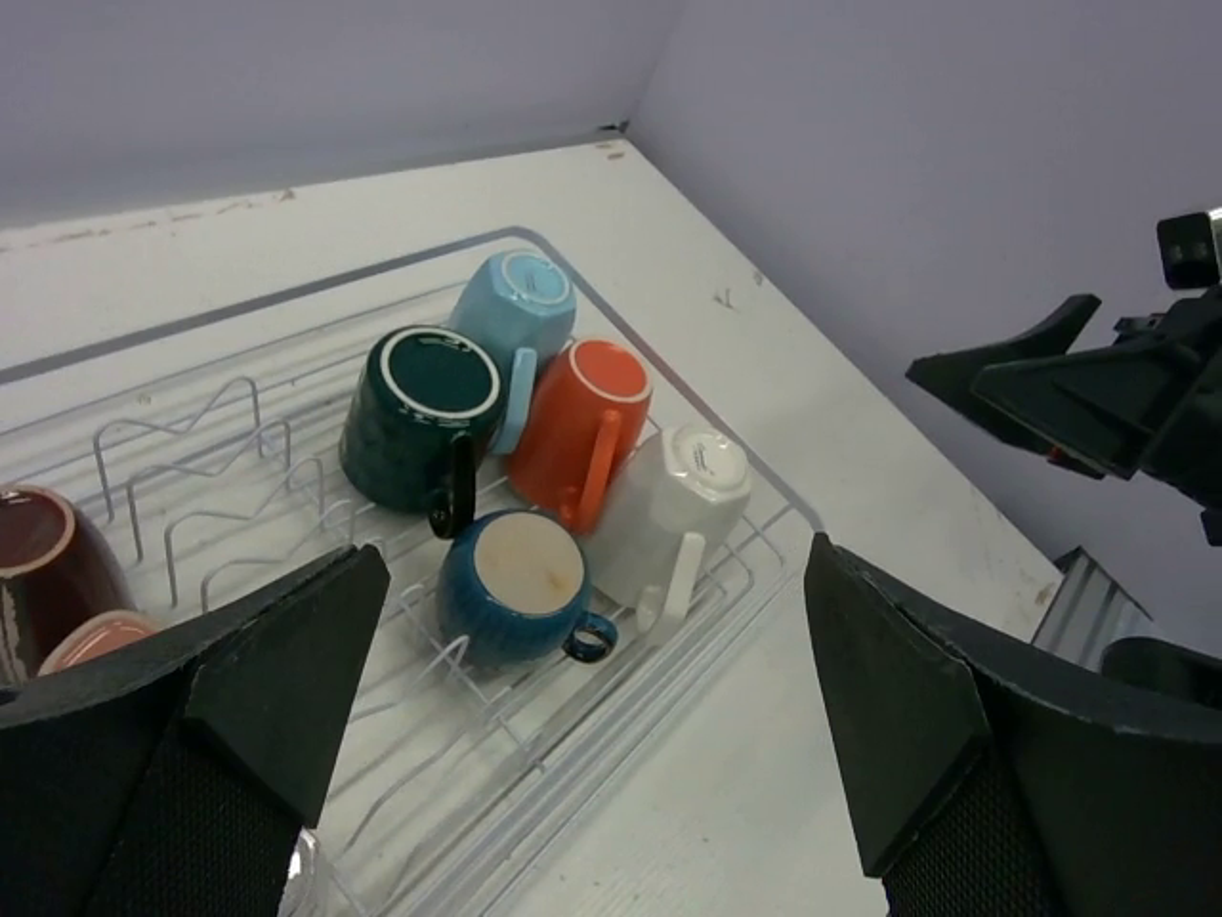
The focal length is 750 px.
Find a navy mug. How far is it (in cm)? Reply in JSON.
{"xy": [516, 591], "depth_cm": 39.1}
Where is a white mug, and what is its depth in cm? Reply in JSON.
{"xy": [676, 497], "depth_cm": 42.6}
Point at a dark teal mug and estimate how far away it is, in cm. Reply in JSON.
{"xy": [426, 409], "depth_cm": 41.3}
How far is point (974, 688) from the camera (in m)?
0.074
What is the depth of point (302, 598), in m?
0.116
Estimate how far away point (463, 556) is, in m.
0.397
